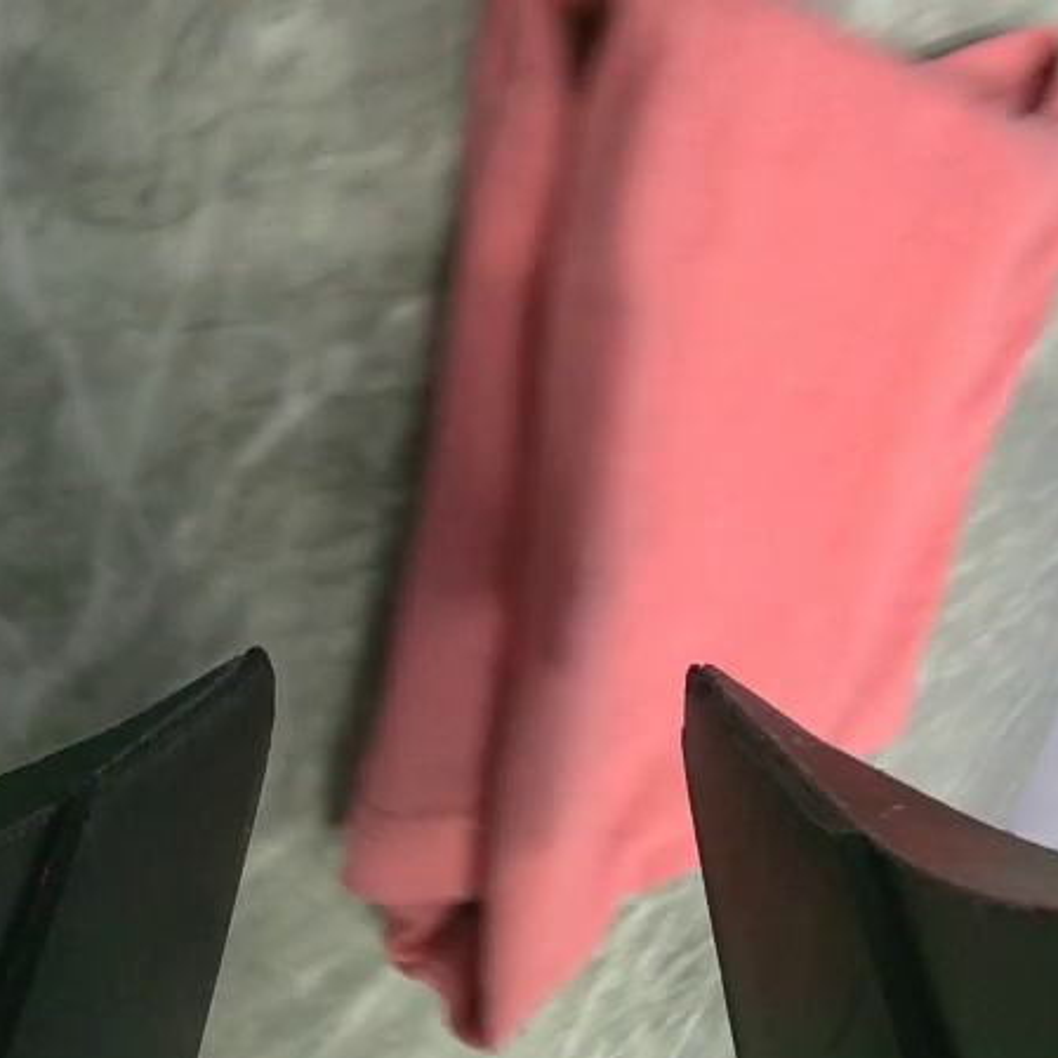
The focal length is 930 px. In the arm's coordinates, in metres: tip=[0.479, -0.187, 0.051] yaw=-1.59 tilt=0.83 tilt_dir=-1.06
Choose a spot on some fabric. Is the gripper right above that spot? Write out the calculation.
Fabric: at (764, 253)
Spot straight below the gripper: (350, 597)
Gap right in the image ~ 0.067 m
Gap up in the image ~ 0.059 m
Image right, in the arm's axes = (cos(yaw), sin(yaw)) = (cos(-1.59), sin(-1.59)) = (-0.019, -1.000)
Image up, in the arm's axes = (-sin(yaw), cos(yaw)) = (1.000, -0.019)
Move = gap right * image right + gap up * image up = 0.067 * (-0.019, -1.000) + 0.059 * (1.000, -0.019) = (0.058, -0.068) m
Goal = tip + move = (0.479, -0.187) + (0.058, -0.068) = (0.537, -0.255) m
Distance to move = sqrt(0.058**2 + (-0.068)**2) = 0.089 m
Lined up (within 0.02 m)? 0.089 >= 0.02, so no
